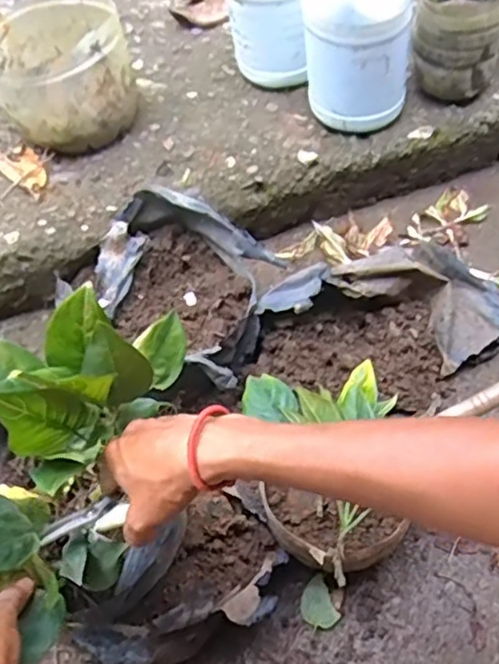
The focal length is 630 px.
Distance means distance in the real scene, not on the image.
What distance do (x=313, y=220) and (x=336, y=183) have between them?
2.65 inches

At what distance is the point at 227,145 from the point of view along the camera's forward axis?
3.411 feet

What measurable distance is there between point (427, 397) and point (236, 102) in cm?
59.8

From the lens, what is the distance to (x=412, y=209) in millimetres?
1063

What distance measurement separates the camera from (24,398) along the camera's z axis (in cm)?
42.2

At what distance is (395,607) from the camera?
28.13 inches

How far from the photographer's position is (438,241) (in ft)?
3.369

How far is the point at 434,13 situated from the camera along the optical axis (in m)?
0.940

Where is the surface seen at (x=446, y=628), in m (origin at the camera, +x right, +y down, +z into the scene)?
(0.234, 0.354, 0.694)

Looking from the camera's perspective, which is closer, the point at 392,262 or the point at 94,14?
the point at 392,262

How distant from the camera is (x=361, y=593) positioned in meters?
0.731

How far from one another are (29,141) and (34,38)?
0.522 feet

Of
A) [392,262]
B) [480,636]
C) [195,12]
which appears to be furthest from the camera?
[195,12]

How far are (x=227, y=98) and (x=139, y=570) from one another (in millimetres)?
824

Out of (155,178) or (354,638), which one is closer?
(354,638)

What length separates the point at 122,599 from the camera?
534mm

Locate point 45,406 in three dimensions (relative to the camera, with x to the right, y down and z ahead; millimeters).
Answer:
(-133, 52, 437)

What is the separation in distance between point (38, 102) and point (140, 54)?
303 millimetres

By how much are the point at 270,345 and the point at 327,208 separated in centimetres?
30.0

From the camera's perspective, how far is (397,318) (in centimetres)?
89.9

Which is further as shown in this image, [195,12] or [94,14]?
[195,12]

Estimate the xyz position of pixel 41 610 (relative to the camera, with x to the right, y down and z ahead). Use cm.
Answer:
(-15.1, 20.8, 47.1)

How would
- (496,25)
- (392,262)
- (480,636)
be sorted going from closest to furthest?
(480,636), (392,262), (496,25)
